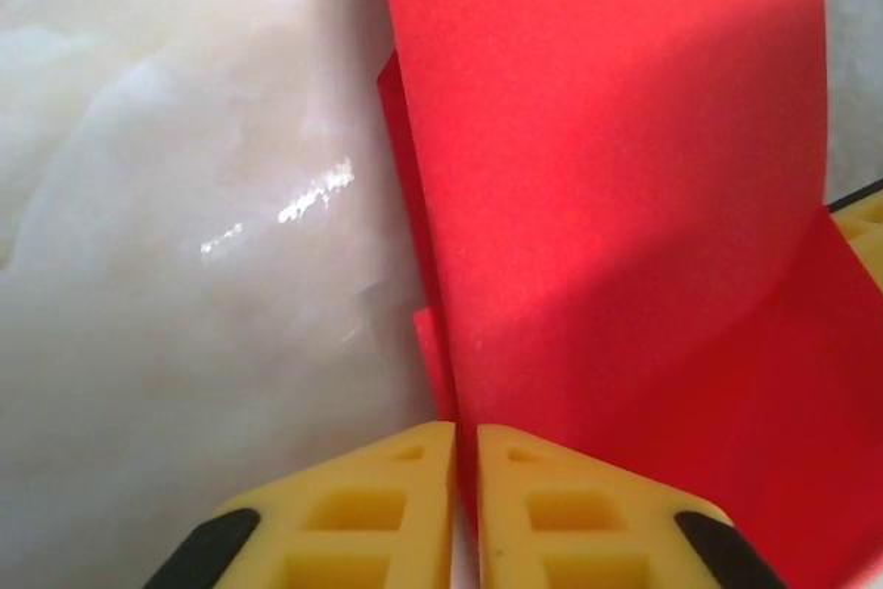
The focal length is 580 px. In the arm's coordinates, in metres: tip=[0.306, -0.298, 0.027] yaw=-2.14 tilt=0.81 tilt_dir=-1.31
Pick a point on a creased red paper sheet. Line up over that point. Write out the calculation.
Creased red paper sheet: at (654, 301)
Where the gripper would land: (430, 437)
Offset right in the picture ≈ 0.034 m
Offset up in the picture ≈ 0.024 m
Picture right, in the arm's axes = (cos(yaw), sin(yaw)) = (cos(-2.14), sin(-2.14)) = (-0.539, -0.842)
Picture up, in the arm's axes = (-sin(yaw), cos(yaw)) = (0.842, -0.539)
Move = offset right × picture right + offset up × picture up = 0.034 × (-0.539, -0.842) + 0.024 × (0.842, -0.539) = (0.002, -0.042) m
New position = tip + move = (0.306, -0.298) + (0.002, -0.042) = (0.308, -0.340) m
Distance to move = √(0.002² + (-0.042)²) = 0.042 m
Lined up to begin with (within 0.02 m)? 0.042 ≥ 0.02, so no
